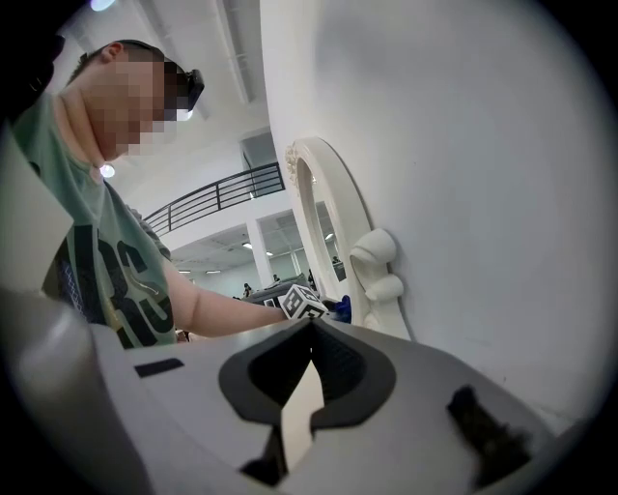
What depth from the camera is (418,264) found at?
5.81 inches

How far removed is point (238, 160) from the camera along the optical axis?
316.8cm

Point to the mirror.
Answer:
[323,232]

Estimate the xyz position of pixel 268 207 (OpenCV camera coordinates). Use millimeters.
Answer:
(-827, -795, 2812)

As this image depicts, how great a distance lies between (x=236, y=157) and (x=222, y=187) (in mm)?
960

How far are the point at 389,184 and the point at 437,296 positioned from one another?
0.141 metres

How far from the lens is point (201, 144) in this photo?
3.016 m

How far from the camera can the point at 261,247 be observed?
2.665 meters

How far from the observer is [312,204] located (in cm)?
67.0

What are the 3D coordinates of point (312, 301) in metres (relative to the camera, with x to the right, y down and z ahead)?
(0.005, 0.118, 0.308)

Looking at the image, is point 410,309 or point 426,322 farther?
point 410,309

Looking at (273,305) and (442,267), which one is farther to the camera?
(273,305)

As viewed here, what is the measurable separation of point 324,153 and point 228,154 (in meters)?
4.242

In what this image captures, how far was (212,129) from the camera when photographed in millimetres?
3023

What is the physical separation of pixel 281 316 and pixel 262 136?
179.98 inches

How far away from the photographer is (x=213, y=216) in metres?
2.727

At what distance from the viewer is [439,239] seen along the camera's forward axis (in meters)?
0.110

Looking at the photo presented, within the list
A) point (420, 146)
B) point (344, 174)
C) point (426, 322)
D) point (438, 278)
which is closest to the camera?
point (420, 146)
